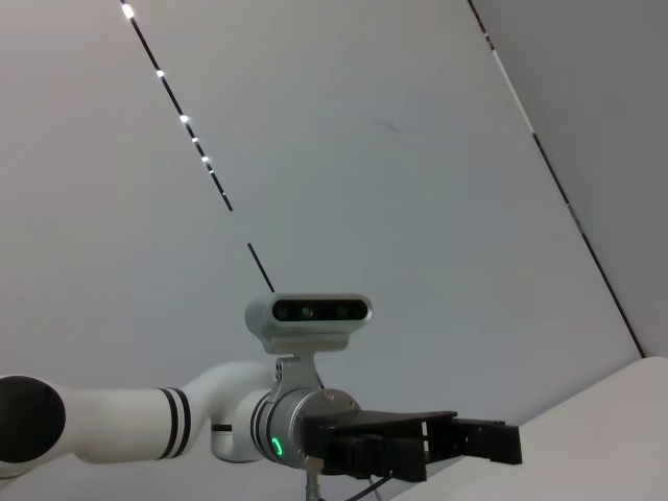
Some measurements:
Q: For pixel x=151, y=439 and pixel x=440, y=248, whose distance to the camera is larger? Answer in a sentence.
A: Pixel x=440, y=248 is farther.
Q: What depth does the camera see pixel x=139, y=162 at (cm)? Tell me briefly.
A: 75.4 cm from the camera.
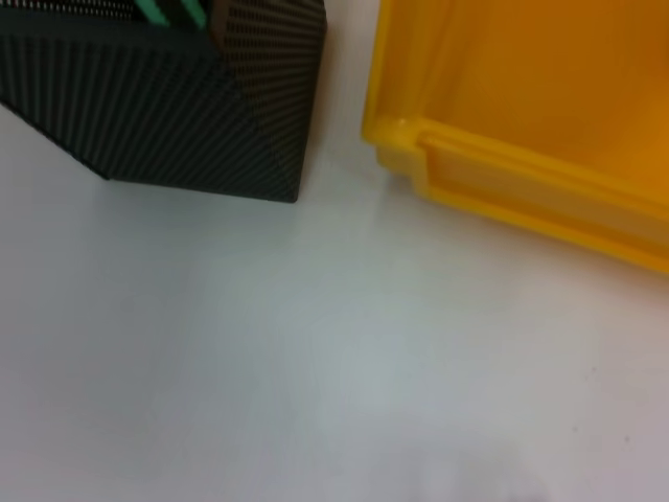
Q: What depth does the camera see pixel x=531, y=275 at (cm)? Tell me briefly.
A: 20.7 cm from the camera.
